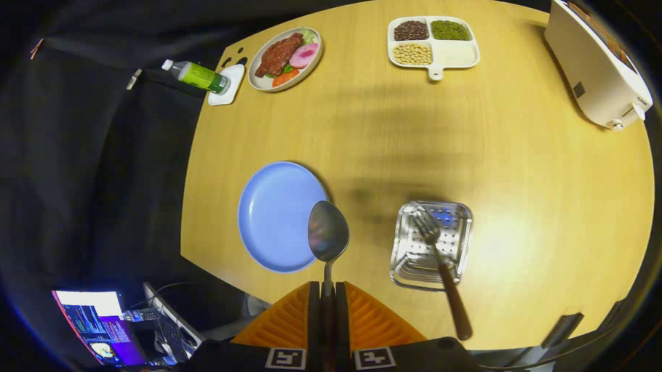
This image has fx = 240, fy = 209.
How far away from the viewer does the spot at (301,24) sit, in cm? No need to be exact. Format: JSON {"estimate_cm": 50}
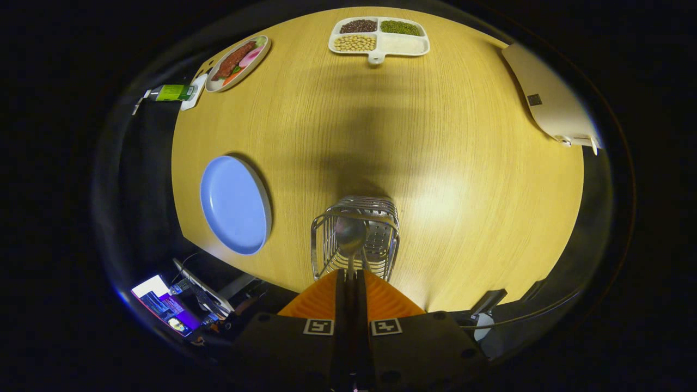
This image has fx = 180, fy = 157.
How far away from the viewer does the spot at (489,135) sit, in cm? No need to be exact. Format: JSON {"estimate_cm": 15}
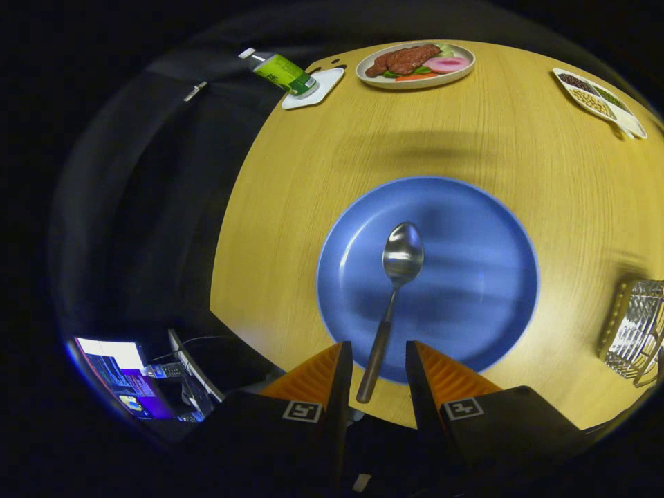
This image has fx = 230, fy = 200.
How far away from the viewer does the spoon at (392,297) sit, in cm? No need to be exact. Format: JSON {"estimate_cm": 21}
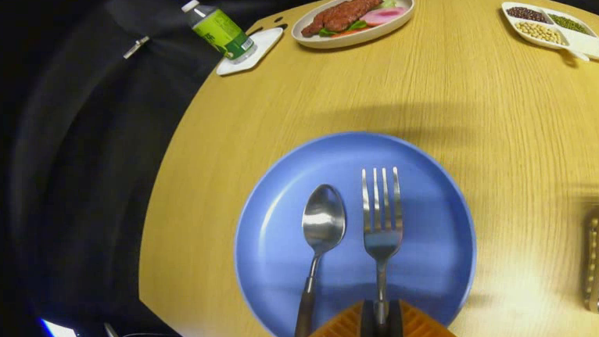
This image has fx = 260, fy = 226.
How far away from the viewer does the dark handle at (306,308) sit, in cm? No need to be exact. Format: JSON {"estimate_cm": 17}
